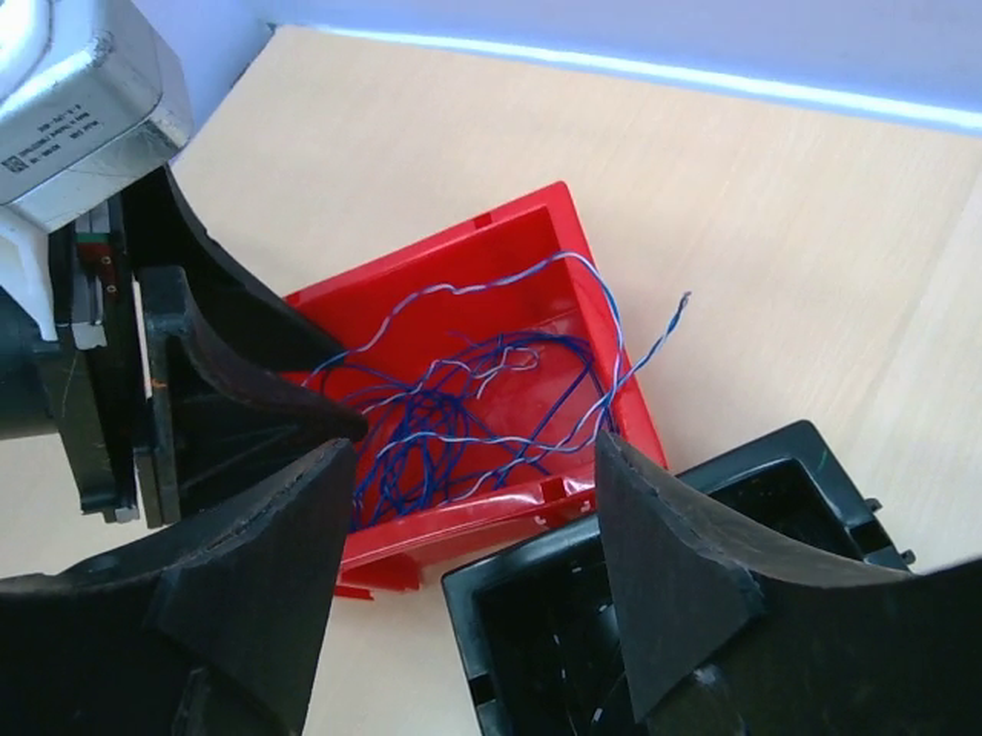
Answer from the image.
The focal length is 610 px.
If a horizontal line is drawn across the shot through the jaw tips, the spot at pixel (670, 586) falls below it.
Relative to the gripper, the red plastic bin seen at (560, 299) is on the right.
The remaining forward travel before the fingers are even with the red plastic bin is 12 cm.
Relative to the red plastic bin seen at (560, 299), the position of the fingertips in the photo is lower.
